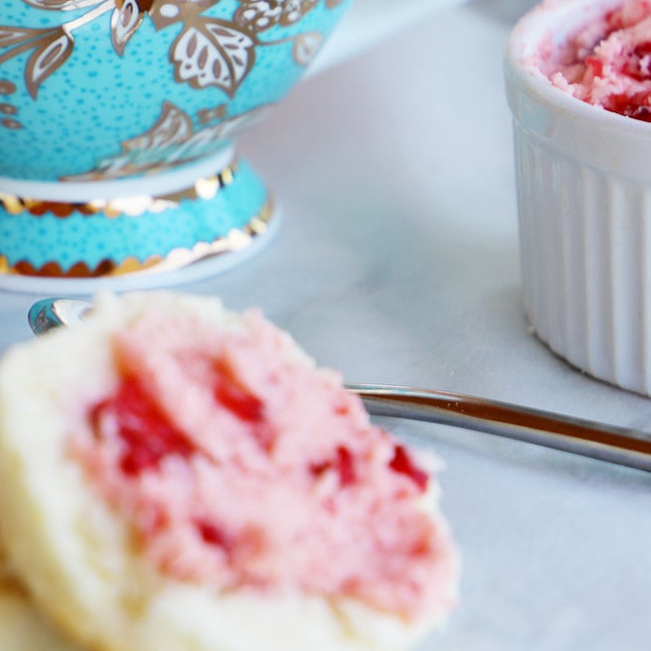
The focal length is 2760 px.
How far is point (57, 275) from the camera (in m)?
0.394
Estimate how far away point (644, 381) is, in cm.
36.2
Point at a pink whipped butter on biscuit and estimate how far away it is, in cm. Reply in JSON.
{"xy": [261, 469], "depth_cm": 30.5}
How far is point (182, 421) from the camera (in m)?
0.304
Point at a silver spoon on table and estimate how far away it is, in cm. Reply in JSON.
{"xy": [602, 438], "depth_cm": 34.2}
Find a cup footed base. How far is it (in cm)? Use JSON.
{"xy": [82, 227], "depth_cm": 39.5}
